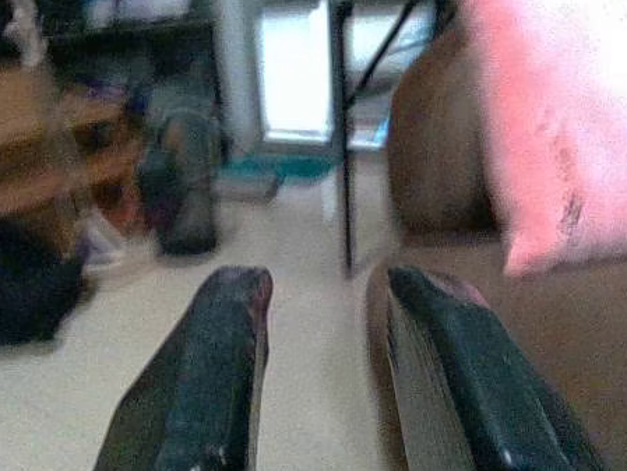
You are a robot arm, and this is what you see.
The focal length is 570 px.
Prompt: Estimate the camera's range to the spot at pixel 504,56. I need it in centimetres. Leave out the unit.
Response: 69.4

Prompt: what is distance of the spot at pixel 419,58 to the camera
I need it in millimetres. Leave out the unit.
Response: 841

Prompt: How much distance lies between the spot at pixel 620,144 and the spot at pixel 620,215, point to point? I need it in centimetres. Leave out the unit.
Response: 8.2

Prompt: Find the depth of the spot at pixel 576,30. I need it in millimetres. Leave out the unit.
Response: 688

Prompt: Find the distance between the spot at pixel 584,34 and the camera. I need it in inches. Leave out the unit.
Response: 27.1

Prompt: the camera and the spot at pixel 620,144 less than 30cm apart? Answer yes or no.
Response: No.

